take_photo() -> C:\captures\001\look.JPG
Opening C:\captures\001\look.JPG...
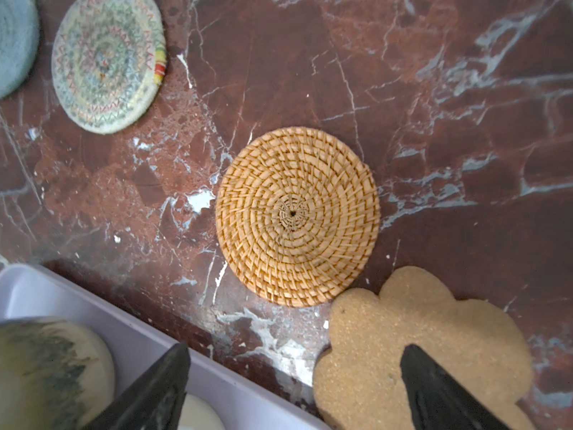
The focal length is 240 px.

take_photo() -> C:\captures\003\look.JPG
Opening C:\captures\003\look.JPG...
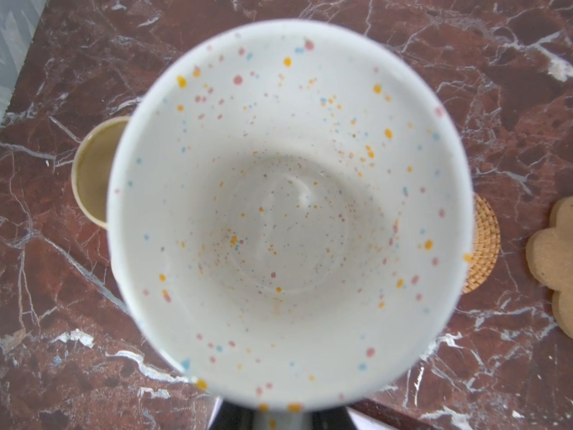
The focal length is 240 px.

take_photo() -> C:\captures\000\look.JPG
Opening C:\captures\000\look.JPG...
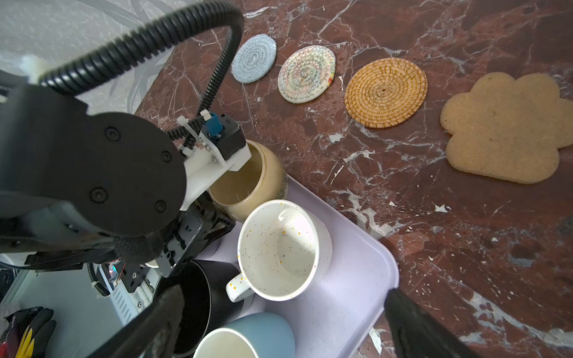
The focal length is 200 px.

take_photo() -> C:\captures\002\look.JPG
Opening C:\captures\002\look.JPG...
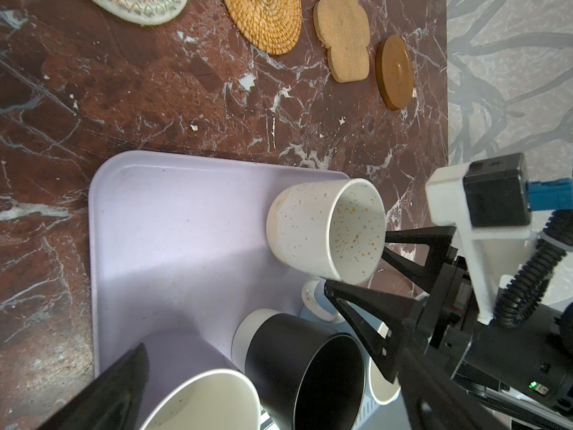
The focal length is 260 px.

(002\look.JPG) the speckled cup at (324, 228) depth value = 21.2 centimeters
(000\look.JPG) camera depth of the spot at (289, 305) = 27.4 centimeters
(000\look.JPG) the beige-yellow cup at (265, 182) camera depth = 23.9 centimeters
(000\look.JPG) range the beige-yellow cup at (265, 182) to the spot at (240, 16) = 15.6 centimeters
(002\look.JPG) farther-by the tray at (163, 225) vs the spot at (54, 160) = 4.5 centimeters
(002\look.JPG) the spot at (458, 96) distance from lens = 67.5 centimeters
